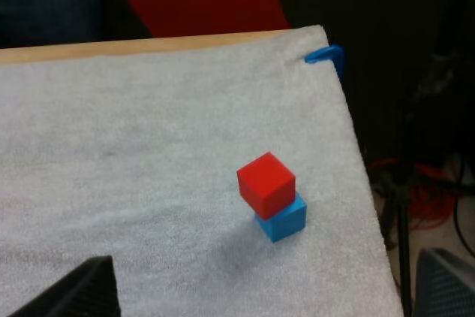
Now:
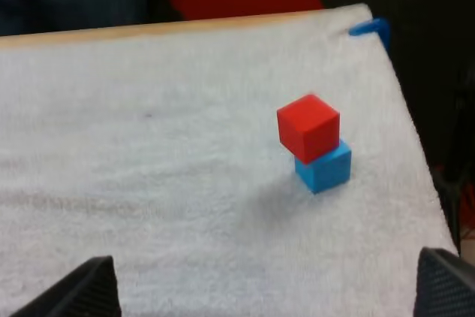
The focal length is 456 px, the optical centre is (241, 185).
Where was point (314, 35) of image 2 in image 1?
[272, 62]
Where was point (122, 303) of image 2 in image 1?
out of view
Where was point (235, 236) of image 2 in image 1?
[200, 289]
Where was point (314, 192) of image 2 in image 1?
[273, 241]
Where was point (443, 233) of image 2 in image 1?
[388, 282]
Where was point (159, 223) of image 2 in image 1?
[126, 276]
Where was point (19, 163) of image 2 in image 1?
out of view
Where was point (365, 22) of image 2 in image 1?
[320, 49]
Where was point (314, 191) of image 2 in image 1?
[273, 239]
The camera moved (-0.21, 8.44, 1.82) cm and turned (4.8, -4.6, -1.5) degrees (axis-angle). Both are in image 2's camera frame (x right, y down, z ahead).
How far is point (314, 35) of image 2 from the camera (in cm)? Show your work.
Match in image 1: (272, 62)
Lens distortion: small
With the camera's turn undone = (272, 62) rotated by (-4.8, 4.6, 1.5) degrees = (311, 103)
Parallax in y = 103 − 35 = 68 px
Pixels from centre = 103 − 185 = -82 px
Depth = (focal length × move down − pixels from centre × move ahead) ÷ parallax = (456 × 8.44 − (-82) × 1.82) ÷ 68 = (3848.64 − (-149.24)) ÷ 68 = 3997.88 ÷ 68 = 58.8 cm
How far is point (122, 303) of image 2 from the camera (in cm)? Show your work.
Match in image 1: out of view, so can't triangulate
Depth by eye ≈ 35.3 cm
